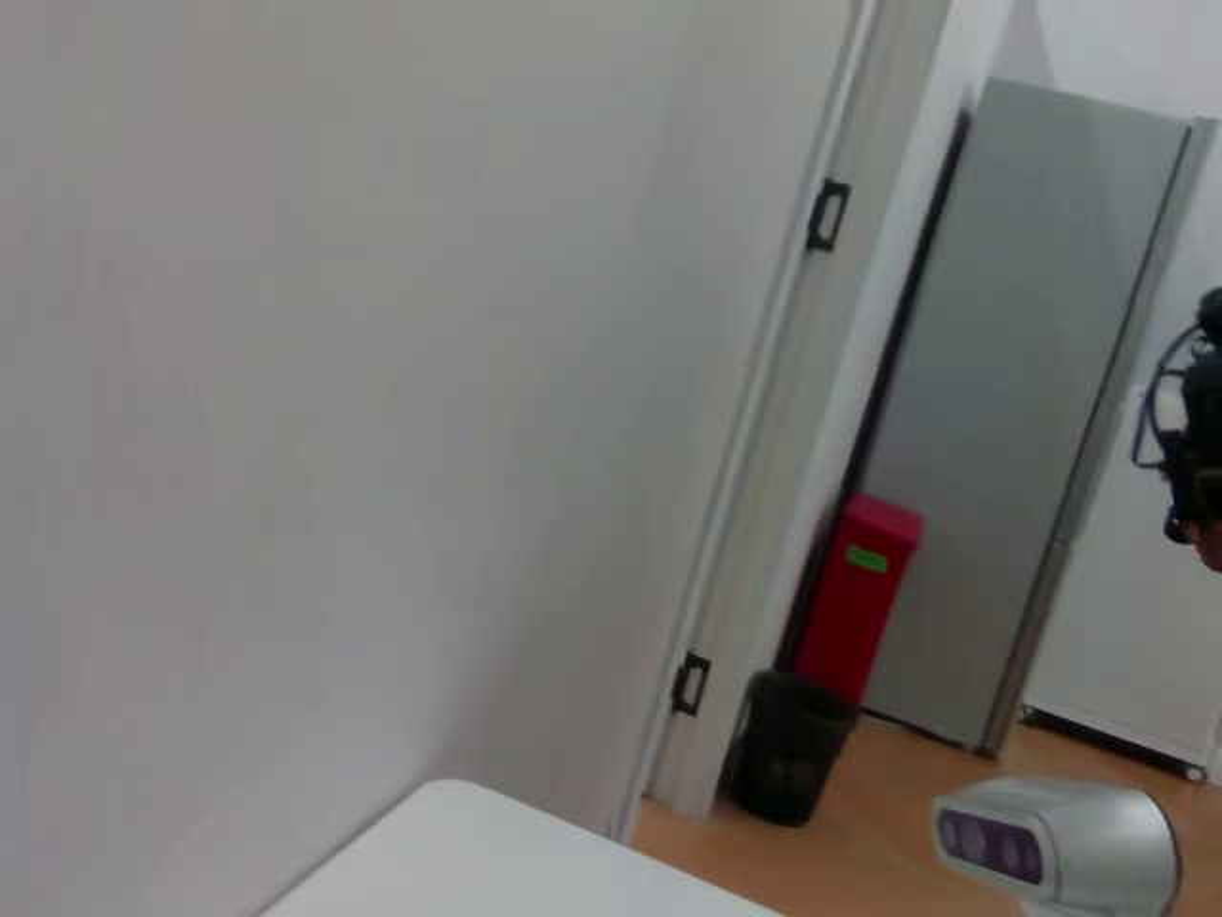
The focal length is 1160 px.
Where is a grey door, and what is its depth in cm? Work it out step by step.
Pixel: (1041, 383)
Opposite edges: (881, 711), (1089, 100)
Apparent span = sqrt((1089 - 881)^2 + (711 - 100)^2) = 645 px
Physical span: about 162.4 cm
Distance = focal length * physical span / apparent span = 1160 * 162.4 / 645 = 292.1 cm
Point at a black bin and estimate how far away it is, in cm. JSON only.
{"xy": [787, 742], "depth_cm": 248.8}
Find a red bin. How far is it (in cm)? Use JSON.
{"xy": [858, 595], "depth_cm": 283.7}
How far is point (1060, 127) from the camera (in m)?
2.820
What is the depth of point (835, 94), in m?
1.263
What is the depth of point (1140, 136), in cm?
281.4
